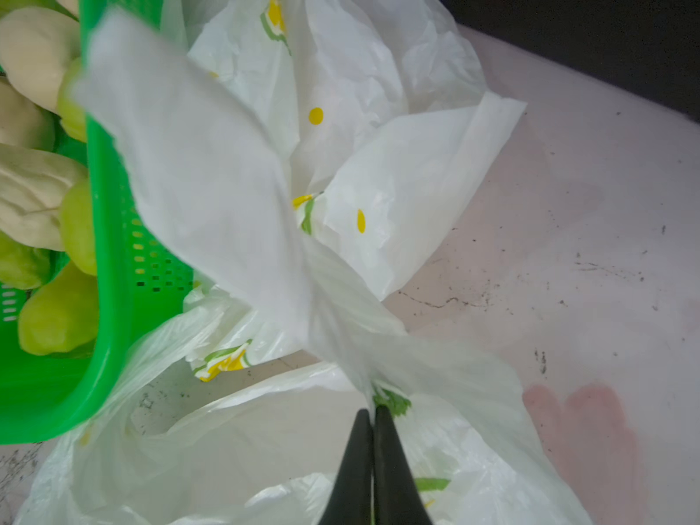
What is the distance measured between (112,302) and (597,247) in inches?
11.12

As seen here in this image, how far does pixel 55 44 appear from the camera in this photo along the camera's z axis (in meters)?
0.232

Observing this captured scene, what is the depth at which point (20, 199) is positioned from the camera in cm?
22.3

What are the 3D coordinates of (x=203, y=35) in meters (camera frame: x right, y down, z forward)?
(-0.093, -0.136, 0.193)

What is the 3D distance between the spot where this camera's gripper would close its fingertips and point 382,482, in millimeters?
30

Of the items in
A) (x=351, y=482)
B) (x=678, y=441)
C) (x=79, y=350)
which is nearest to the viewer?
(x=351, y=482)

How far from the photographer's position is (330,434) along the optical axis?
0.735 feet

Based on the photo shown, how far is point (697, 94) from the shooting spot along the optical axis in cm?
14.5

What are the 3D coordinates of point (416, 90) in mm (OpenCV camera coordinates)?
(40, -95, 170)

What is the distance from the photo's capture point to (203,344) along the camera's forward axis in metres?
0.192

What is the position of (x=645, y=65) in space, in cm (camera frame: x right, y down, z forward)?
(16.0, -9.9, 14.6)

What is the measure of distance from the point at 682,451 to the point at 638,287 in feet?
0.299

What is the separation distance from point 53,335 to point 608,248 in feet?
1.227

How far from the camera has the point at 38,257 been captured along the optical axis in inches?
11.60

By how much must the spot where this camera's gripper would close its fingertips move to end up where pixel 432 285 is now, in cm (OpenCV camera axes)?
(5.3, -3.4, 11.0)

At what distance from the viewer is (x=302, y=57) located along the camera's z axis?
0.182 metres

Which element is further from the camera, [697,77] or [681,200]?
[681,200]

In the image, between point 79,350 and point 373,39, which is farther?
point 79,350

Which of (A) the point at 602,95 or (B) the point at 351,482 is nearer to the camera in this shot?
(B) the point at 351,482

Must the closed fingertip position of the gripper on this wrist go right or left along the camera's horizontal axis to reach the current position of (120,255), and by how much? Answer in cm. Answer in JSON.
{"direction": "left", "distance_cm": 12.9}

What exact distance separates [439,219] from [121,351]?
0.583 ft

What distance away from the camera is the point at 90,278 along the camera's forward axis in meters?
0.234

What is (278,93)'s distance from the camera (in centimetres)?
18.2

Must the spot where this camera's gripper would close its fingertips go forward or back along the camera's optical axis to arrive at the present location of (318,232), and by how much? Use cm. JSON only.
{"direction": "forward", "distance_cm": 7.5}

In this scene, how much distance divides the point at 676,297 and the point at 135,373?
0.328 meters

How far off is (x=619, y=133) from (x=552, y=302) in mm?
110

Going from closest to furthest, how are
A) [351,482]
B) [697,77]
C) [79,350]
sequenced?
[351,482], [697,77], [79,350]
